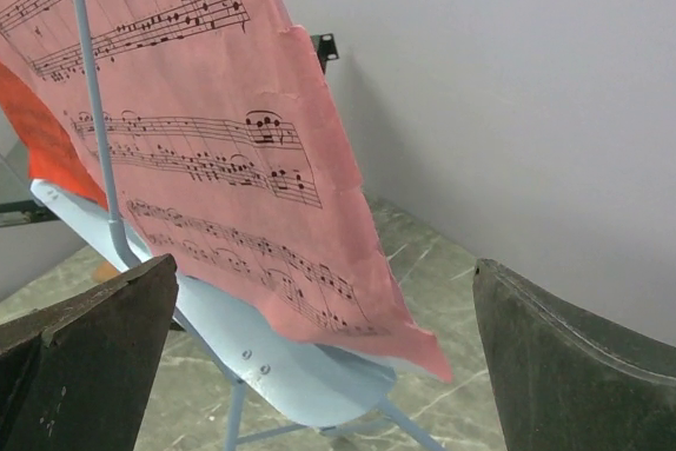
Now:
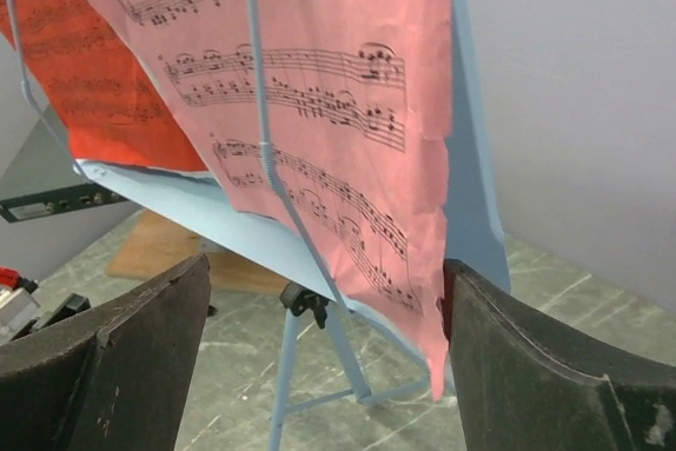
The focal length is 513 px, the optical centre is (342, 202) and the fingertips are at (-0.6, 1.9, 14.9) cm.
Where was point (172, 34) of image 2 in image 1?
[70, 92]
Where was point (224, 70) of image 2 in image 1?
[117, 132]
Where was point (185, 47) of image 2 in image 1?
[83, 106]
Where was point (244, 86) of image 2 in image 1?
[136, 151]
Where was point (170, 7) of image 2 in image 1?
[62, 66]
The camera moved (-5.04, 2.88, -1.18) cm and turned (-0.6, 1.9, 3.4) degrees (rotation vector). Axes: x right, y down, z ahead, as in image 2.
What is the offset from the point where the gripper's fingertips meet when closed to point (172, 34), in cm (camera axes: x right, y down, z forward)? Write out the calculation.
In image 1: (70, 92)
Lens distortion: small
With the camera's turn undone = (70, 92) rotated by (0.6, -1.9, -3.4) degrees = (41, 101)
Parallax in x = 41 - 172 = -131 px
Pixels from centre = 41 - 342 = -301 px
Depth = (focal length * move right - pixels from centre * move ahead) / parallax = (513 * (-5.04) - (-301) * (-1.18)) / (-131) = (-2585.52 - 355.18) / (-131) = -2940.7 / (-131) = 22.4 cm
Right of the camera = (x - centre x) * depth / focal length = (172 - 342) * 22.4 / 513 = -7.4 cm
Down from the camera = (y - centre y) * depth / focal length = (34 - 202) * 22.4 / 513 = -7.3 cm
Offset = (right, down, depth) - fingertips = (-7.4, -7.3, 22.4) - (-0.6, 1.9, 14.9) = (-6.8, -9.2, 7.5) cm
Would the fingertips close on that exact spot? no
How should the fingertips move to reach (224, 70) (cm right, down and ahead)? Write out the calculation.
In image 1: (117, 132)
Lens distortion: small
With the camera's turn undone = (117, 132) rotated by (0.6, -1.9, -3.4) degrees = (92, 140)
Parallax in x = 92 - 224 = -132 px
Pixels from centre = 92 - 342 = -250 px
Depth = (focal length * move right - pixels from centre * move ahead) / parallax = (513 * (-5.04) - (-250) * (-1.18)) / (-132) = (-2585.52 - 295) / (-132) = -2880.52 / (-132) = 21.8 cm
Right of the camera = (x - centre x) * depth / focal length = (224 - 342) * 21.8 / 513 = -5.0 cm
Down from the camera = (y - centre y) * depth / focal length = (70 - 202) * 21.8 / 513 = -5.6 cm
Offset = (right, down, depth) - fingertips = (-5.0, -5.6, 21.8) - (-0.6, 1.9, 14.9) = (-4.4, -7.5, 6.9) cm
Would the fingertips close on that exact spot? no
